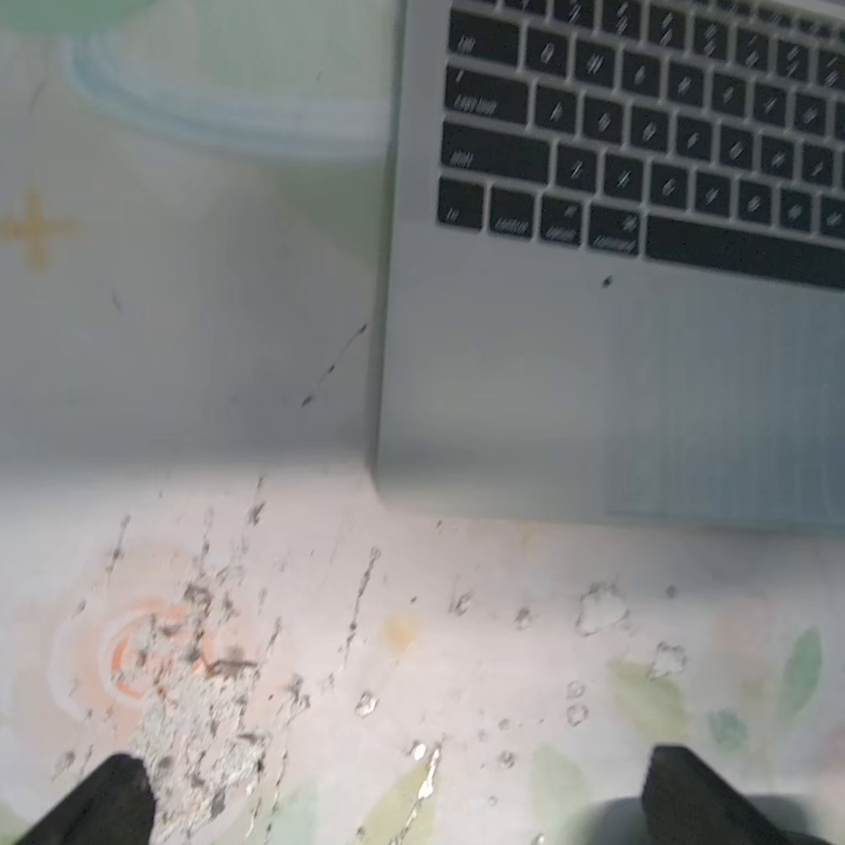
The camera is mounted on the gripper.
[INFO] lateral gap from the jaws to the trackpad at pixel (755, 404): right by 6 inches
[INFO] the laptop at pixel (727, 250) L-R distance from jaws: right by 5 inches
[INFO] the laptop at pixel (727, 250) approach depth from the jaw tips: 6 inches
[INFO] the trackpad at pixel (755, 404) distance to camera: 9 inches
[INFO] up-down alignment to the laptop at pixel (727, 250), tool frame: up by 2 inches
